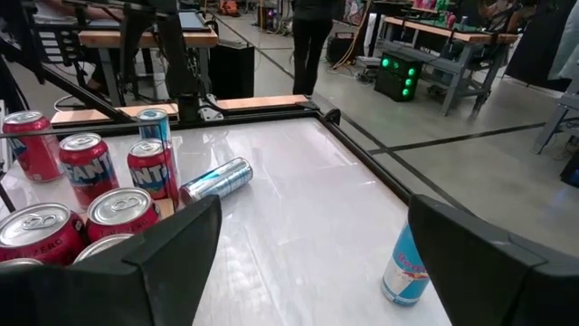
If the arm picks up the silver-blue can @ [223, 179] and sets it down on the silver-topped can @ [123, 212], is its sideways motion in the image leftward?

Yes

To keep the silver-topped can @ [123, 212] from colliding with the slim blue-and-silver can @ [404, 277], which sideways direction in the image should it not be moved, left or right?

Right

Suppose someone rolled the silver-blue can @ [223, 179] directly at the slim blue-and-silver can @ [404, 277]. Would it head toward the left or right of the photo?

Right

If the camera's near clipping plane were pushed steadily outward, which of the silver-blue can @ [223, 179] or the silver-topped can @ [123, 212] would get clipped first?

The silver-topped can

